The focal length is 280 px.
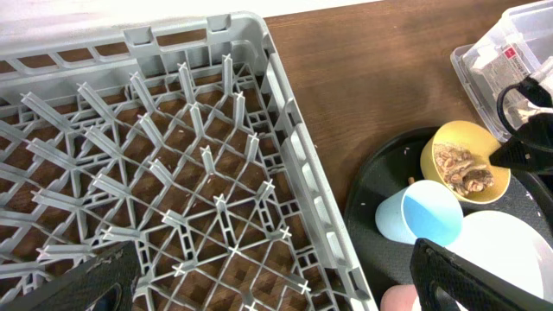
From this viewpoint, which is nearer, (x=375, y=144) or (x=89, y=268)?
(x=89, y=268)

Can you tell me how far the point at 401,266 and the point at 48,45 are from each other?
50.2 centimetres

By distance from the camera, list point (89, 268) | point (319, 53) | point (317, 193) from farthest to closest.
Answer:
point (319, 53) → point (317, 193) → point (89, 268)

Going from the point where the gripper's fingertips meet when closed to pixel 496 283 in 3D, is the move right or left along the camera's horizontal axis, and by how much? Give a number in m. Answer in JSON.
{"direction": "right", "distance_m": 0.051}

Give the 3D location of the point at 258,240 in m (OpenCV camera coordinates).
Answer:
(-0.023, 0.106, 0.353)

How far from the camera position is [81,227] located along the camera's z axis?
1.057 feet

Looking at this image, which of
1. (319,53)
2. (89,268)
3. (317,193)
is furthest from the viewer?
(319,53)

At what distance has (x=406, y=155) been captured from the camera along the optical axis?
0.431 metres

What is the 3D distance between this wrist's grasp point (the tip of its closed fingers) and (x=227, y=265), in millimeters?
264

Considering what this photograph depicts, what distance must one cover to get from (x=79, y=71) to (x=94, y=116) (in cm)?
6.0

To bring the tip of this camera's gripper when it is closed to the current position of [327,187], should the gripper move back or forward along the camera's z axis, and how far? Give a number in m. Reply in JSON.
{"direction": "forward", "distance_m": 0.197}

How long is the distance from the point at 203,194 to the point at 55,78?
0.738 ft

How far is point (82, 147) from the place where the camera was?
0.349 metres

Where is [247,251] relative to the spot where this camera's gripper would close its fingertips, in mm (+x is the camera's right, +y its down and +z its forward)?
(-35, 85, 252)

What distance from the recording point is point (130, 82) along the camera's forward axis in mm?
385

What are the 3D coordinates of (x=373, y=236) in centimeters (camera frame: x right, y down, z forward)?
(13.3, 11.0, 38.5)

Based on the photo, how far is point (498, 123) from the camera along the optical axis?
0.471 metres

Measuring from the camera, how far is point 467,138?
41.3cm

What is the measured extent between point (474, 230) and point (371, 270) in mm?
176

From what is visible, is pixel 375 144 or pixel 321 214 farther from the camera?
pixel 375 144

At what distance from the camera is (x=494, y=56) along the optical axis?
0.447m

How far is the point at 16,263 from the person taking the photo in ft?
1.016

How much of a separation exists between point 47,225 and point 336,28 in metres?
0.517

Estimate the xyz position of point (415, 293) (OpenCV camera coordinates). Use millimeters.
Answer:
(165, 164, 331)

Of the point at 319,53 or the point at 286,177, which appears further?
the point at 319,53

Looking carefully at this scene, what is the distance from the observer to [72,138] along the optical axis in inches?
14.05

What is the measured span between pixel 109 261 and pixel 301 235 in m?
0.305
